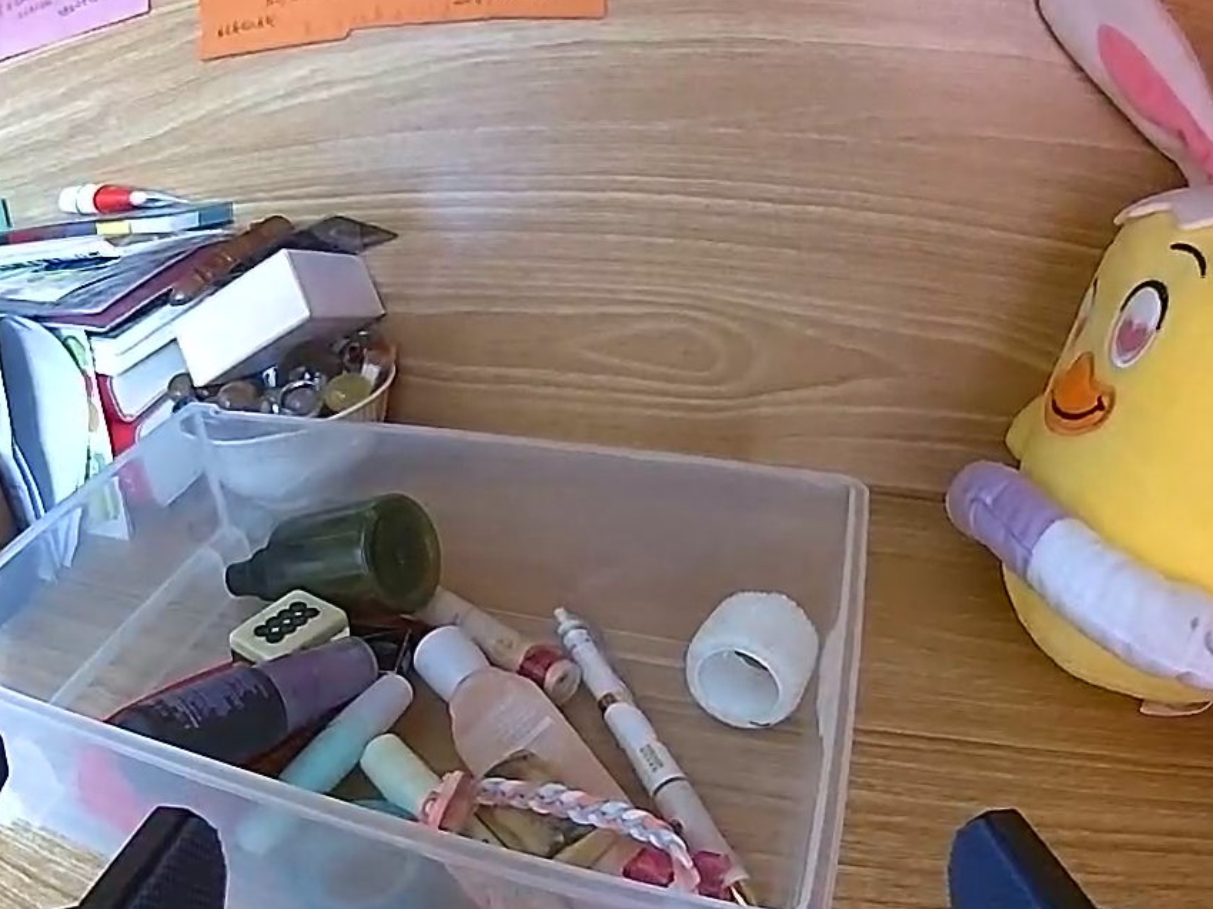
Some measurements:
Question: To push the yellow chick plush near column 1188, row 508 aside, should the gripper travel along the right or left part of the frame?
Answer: right

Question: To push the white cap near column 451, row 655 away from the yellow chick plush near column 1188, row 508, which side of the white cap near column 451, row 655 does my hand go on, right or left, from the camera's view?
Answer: right

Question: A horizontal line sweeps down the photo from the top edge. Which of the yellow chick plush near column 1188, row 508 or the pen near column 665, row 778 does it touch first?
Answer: the yellow chick plush

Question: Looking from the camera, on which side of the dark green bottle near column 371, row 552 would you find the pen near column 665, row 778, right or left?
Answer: right

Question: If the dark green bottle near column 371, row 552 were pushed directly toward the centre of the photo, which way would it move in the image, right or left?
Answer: right

